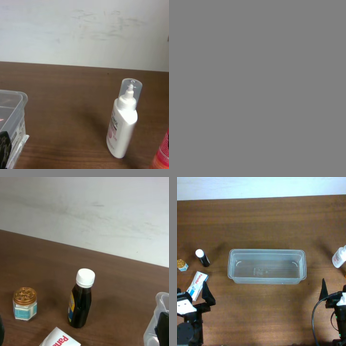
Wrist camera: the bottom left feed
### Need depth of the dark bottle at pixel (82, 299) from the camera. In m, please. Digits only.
0.267

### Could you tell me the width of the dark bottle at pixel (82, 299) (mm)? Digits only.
37

